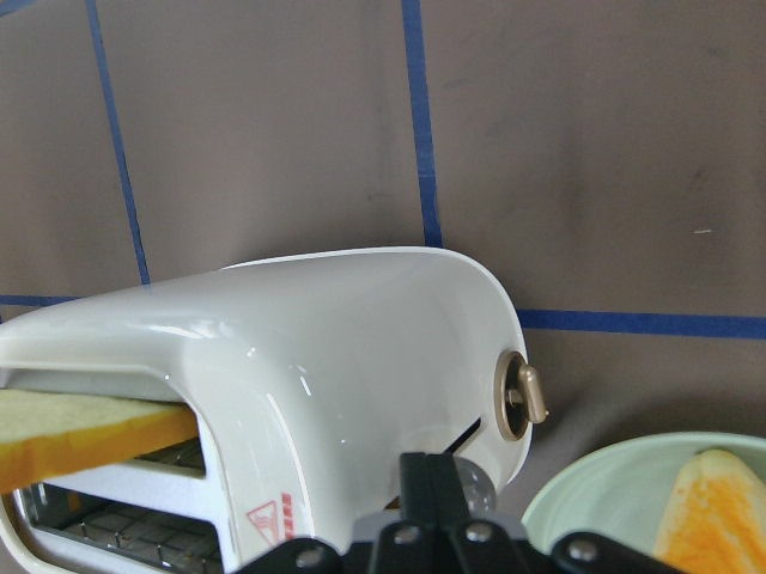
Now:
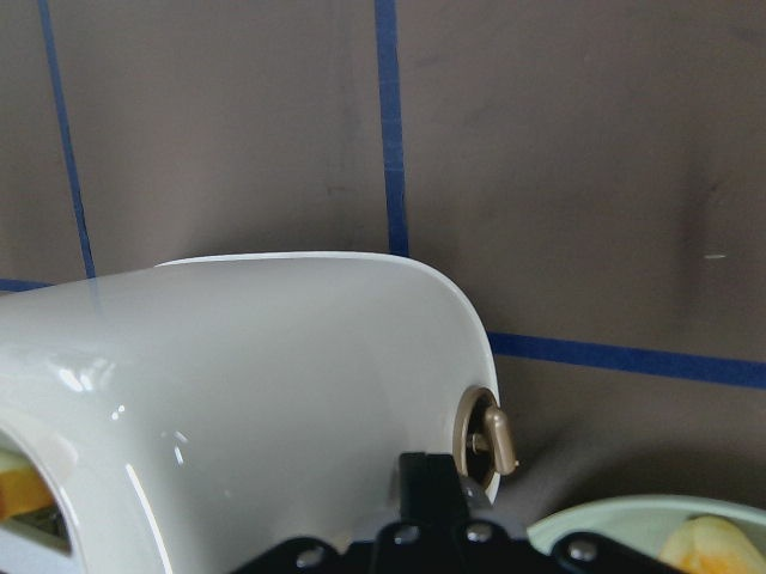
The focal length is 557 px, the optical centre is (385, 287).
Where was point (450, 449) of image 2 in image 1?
[491, 403]
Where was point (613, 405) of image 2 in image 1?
[626, 364]
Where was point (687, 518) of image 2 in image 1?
[695, 453]
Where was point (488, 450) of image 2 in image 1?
[523, 402]
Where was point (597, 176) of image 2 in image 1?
[601, 171]
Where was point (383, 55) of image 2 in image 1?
[413, 80]
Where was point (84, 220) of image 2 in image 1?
[140, 237]
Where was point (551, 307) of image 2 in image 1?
[568, 284]
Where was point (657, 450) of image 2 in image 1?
[665, 398]
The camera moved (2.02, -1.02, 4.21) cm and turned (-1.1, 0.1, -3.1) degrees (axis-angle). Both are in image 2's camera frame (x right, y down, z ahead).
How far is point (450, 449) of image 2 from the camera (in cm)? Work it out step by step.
In image 1: (491, 403)
Lens distortion: small
With the camera's turn undone = (491, 403) rotated by (1.1, -0.1, 3.1) degrees = (483, 397)
Shift in y = 397 - 449 = -52 px
Pixels from centre = 397 - 287 = 110 px
Depth = (focal length · move down - pixels from centre · move ahead) / shift = (557 · (-1.02) - 110 · 4.21) / (-52) = (-568.14 - 463.1) / (-52) = -1031.24 / (-52) = 19.8 cm
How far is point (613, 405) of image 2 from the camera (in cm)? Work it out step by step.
In image 1: (626, 364)
Lens distortion: small
With the camera's turn undone = (626, 364) rotated by (1.1, -0.1, 3.1) degrees = (620, 366)
Shift in y = 366 - 405 = -39 px
Pixels from centre = 366 - 287 = 79 px
Depth = (focal length · move down - pixels from centre · move ahead) / shift = (557 · (-1.02) - 79 · 4.21) / (-39) = (-568.14 - 332.59) / (-39) = -900.73 / (-39) = 23.1 cm
